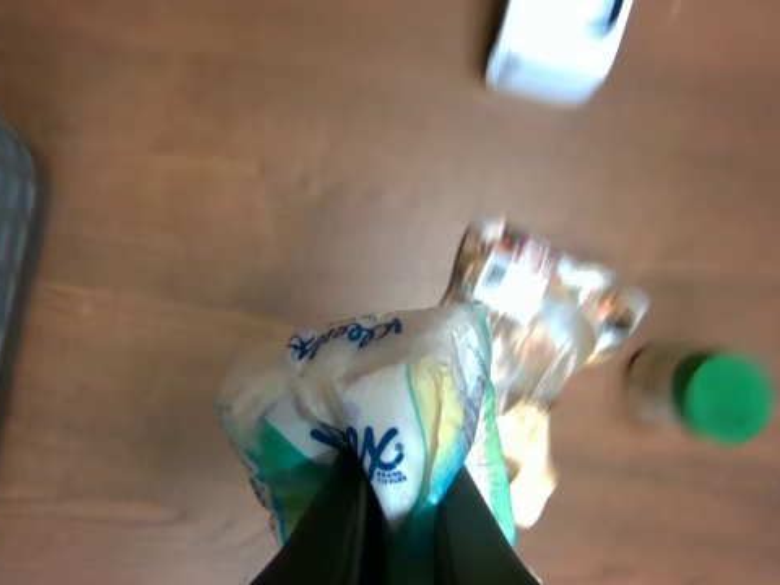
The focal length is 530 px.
(1) How much is the width of the green-lidded jar? Tell me briefly.
Solution: The green-lidded jar is roughly 6.1 cm across.
